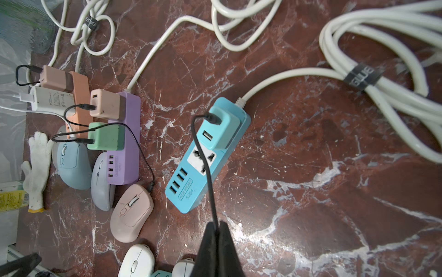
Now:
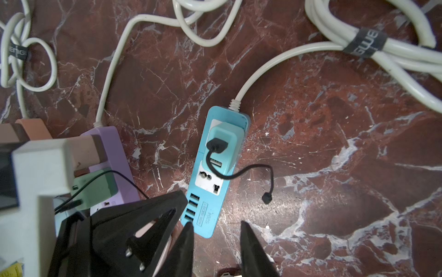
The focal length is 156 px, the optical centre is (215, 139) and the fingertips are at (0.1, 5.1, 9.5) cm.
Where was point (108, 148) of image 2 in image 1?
[128, 111]
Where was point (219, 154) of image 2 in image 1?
[211, 124]
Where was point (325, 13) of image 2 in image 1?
[331, 44]
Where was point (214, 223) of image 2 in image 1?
[193, 201]
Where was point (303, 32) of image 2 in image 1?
[313, 59]
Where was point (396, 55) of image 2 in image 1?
[388, 93]
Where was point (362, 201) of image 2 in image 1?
[334, 226]
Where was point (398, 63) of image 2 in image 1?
[388, 101]
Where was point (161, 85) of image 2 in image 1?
[186, 73]
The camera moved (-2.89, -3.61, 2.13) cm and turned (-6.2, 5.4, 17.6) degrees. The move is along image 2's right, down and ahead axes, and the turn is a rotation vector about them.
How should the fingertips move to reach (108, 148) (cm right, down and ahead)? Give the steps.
Match in image 1: (128, 111)
Lens distortion: small, but non-square pixels can throw off triangulation
Depth ≈ 24.4 cm
Right of the camera = (x − centre x) × depth / focal length = (108 − 215) × 24.4 / 156 = -16.7 cm
Down from the camera = (y − centre y) × depth / focal length = (148 − 139) × 24.4 / 156 = 1.4 cm
Offset = (right, down, depth) − fingertips = (-16.7, 1.4, 24.4) − (0.1, 5.1, 9.5) = (-16.8, -3.7, 14.9) cm
Would the fingertips close on that exact spot? no
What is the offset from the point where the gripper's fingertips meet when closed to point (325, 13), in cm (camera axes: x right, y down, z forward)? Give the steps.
Match in image 1: (331, 44)
Lens distortion: small
Without the rotation = (331, 44) rotated by (6.2, -5.4, -17.6) degrees = (282, -5)
Parallax in x = 282 − 325 = -43 px
Pixels from centre = 282 − 215 = 67 px
Depth = (focal length × move right − pixels from centre × move ahead) / parallax = (156 × (-2.89) − 67 × 2.13) / (-43) = (-450.84 − 142.71) / (-43) = -593.55 / (-43) = 13.8 cm
Right of the camera ≈ 9.7 cm
Down from the camera ≈ -10.4 cm
Offset = (right, down, depth) − fingertips = (9.7, -10.4, 13.8) − (0.1, 5.1, 9.5) = (9.6, -15.5, 4.3) cm
Would the fingertips close on that exact spot? no
